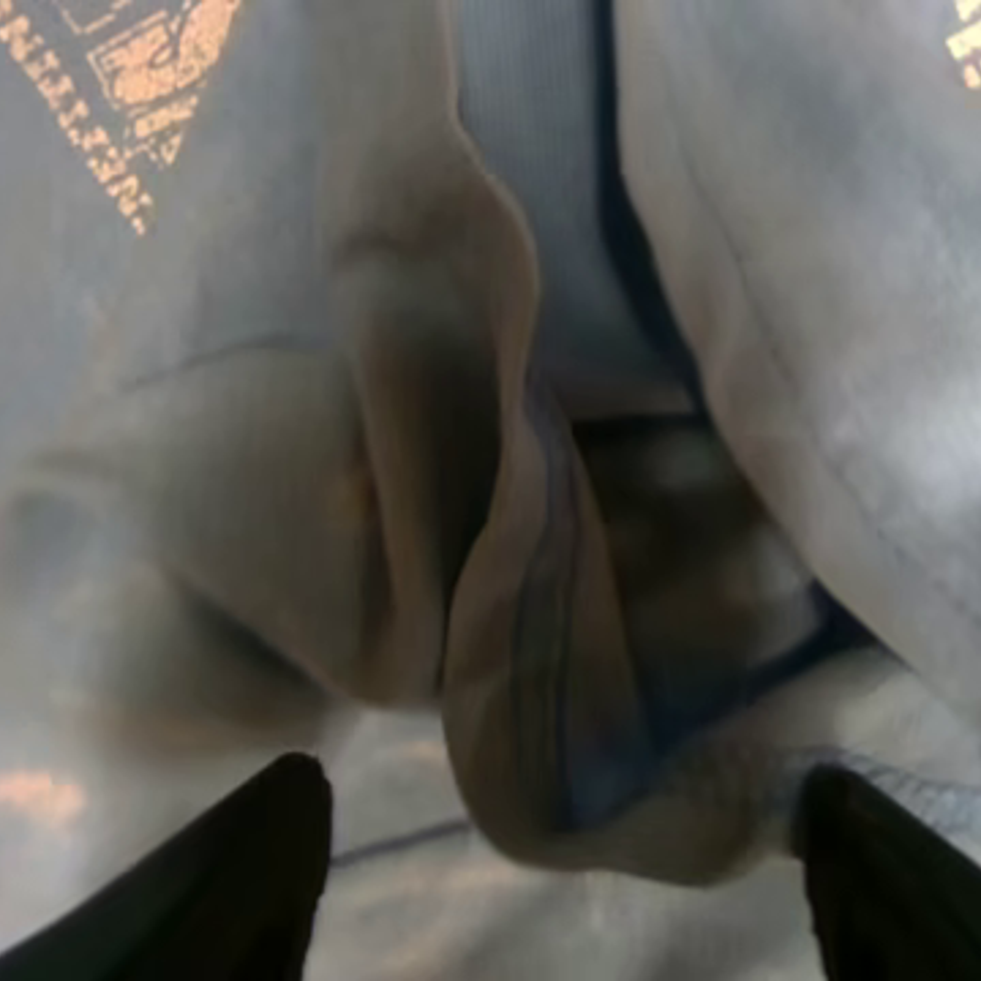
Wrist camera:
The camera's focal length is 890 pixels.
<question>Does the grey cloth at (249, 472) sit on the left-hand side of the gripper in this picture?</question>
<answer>yep</answer>
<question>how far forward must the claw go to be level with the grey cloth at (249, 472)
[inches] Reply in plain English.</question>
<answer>1 inch ahead.</answer>
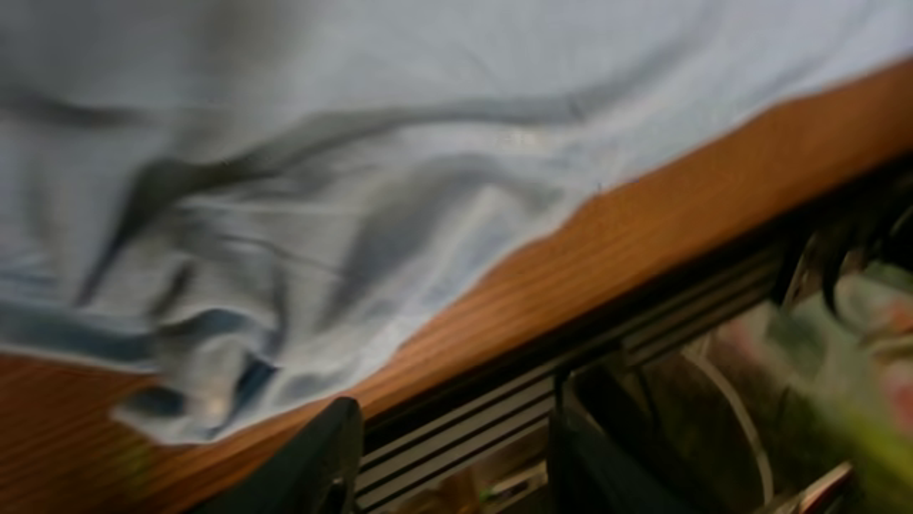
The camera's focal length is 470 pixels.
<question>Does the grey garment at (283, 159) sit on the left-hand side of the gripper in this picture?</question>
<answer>yep</answer>
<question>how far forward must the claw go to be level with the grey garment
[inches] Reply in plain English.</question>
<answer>3 inches ahead.</answer>
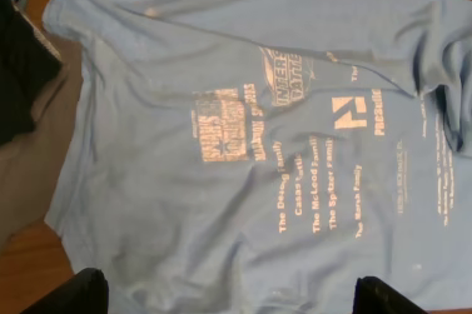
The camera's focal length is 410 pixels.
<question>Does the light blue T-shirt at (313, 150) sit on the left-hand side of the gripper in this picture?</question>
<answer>nope</answer>
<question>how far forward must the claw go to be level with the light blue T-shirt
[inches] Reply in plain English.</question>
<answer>13 inches ahead.</answer>
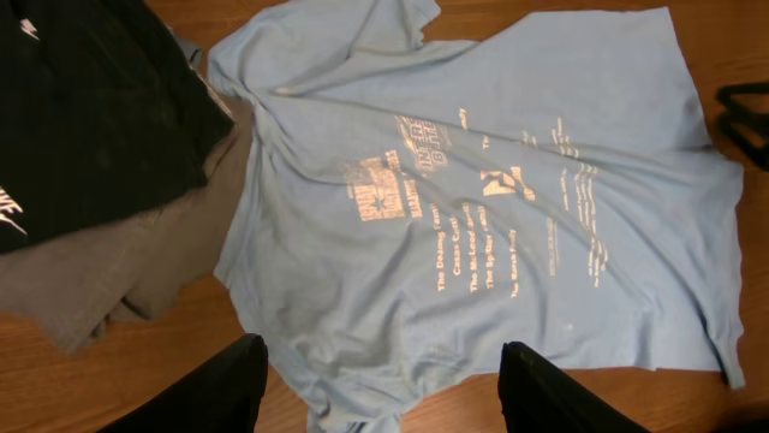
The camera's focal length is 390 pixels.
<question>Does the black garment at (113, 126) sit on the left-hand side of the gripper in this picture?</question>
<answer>yep</answer>
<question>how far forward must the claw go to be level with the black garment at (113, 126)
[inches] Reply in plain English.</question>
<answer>8 inches ahead.</answer>
